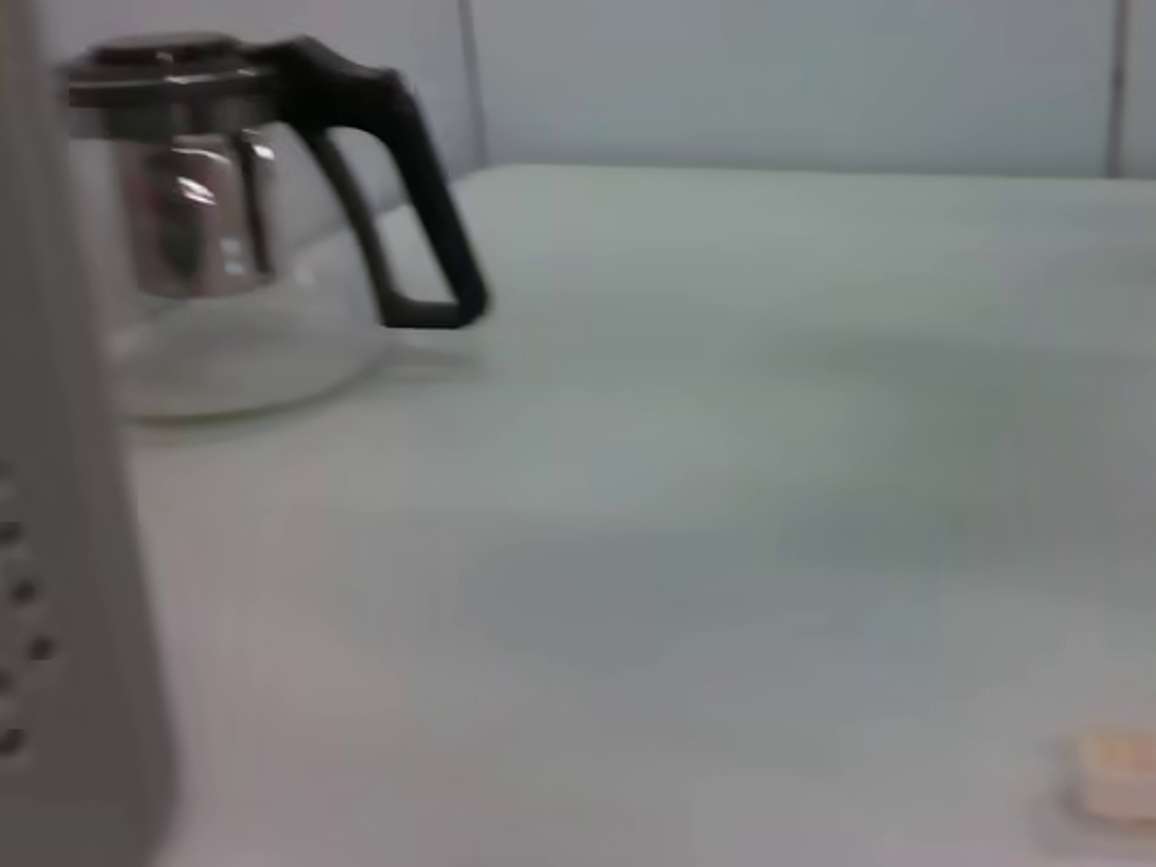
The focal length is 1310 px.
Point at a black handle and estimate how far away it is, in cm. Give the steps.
Location: (328, 91)
Edges: (316, 41), (456, 328)
Apparent size = sqrt((456 - 316)^2 + (328 - 41)^2) = 319 px
Physical size ≈ 10.8 cm
Depth = focal length * physical size / apparent size = 1310 * 10.8 / 319 = 44.4 cm
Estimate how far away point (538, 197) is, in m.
0.753
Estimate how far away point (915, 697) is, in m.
0.287
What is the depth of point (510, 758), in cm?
27.4
